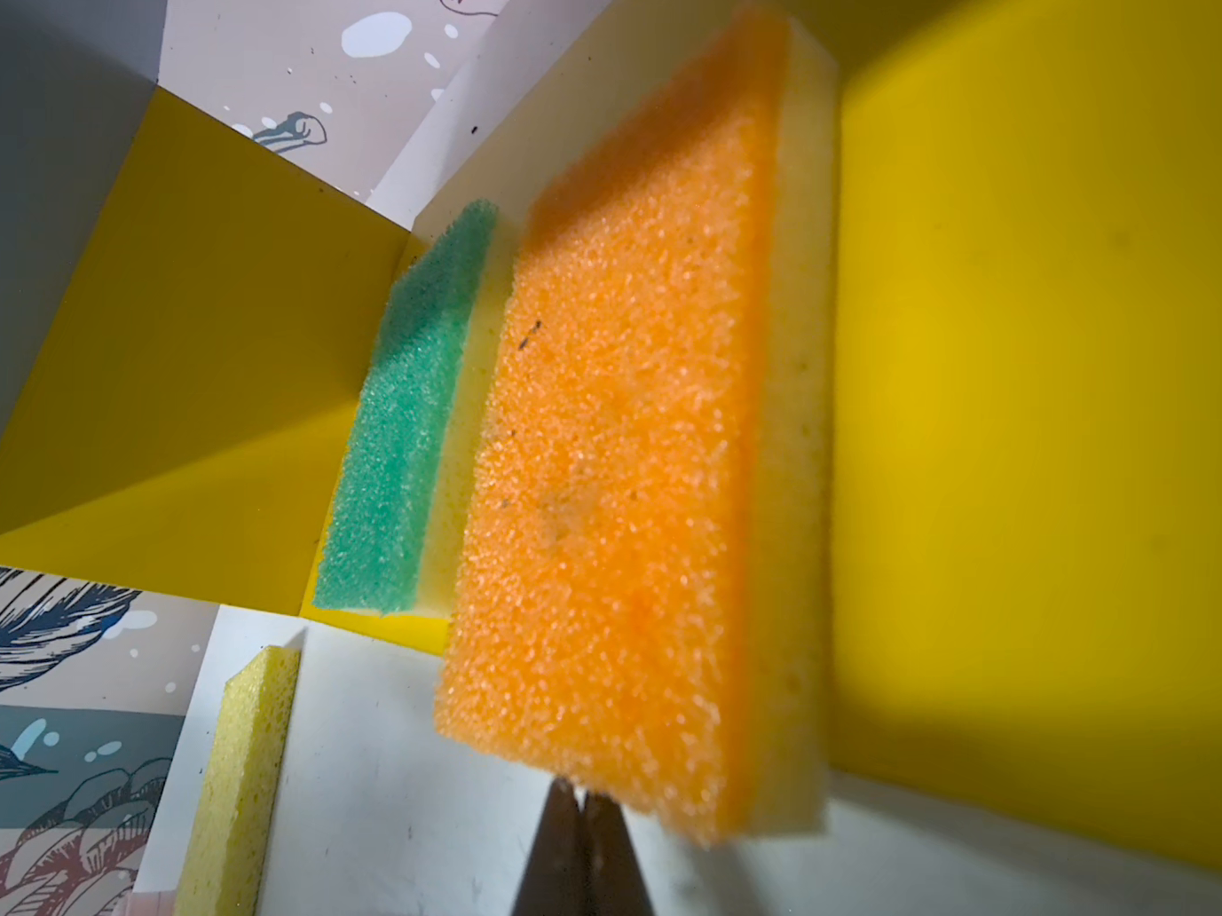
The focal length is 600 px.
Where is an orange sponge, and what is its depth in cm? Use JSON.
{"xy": [634, 667], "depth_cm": 7.9}
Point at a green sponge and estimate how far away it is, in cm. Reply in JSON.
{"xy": [404, 486], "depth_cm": 16.1}
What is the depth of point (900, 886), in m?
0.07
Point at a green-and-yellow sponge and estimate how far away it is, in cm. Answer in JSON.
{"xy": [239, 793], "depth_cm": 26.1}
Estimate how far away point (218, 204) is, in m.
0.28
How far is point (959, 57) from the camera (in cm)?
8.9
